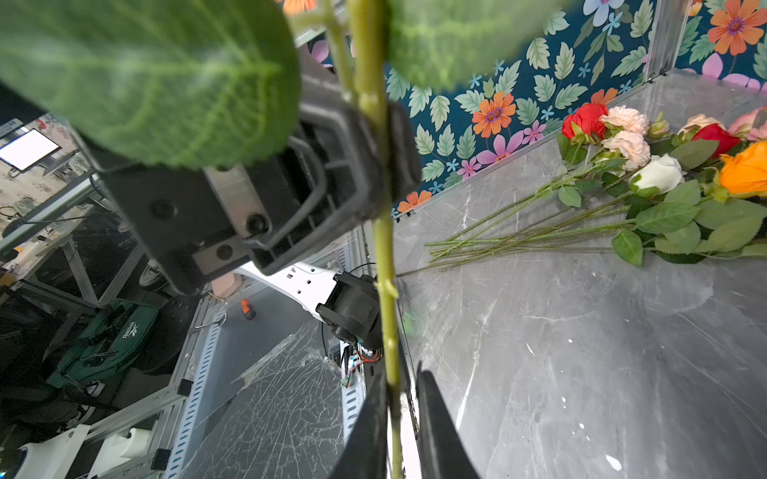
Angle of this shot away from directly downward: 48 deg
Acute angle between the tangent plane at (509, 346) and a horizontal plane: 0 deg
